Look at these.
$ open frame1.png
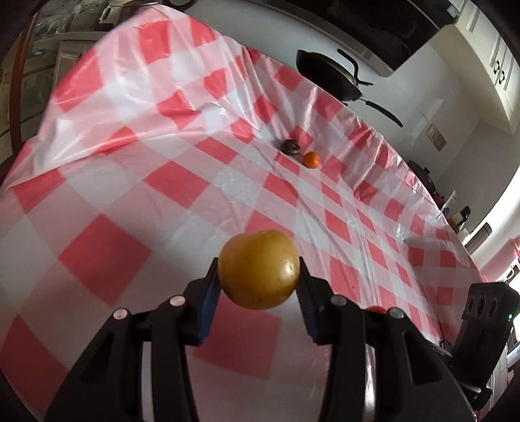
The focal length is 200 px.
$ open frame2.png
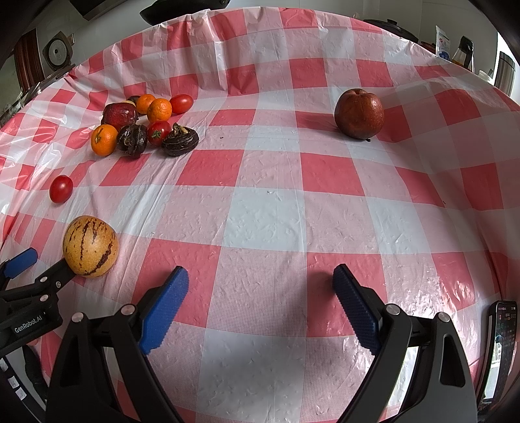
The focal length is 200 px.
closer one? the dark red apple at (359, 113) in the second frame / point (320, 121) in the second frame dark red apple at (359, 113) in the second frame
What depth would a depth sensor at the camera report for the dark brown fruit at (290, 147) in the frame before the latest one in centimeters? 40.7
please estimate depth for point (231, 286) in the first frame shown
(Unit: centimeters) 9.0
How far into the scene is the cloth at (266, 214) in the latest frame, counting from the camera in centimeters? 14.5
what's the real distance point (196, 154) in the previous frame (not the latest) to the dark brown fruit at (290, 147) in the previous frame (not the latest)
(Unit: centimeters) 23.1
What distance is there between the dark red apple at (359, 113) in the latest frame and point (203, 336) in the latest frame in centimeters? 24.5
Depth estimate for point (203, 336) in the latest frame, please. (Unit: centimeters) 9.4
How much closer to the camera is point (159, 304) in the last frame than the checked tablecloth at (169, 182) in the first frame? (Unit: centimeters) 10.8
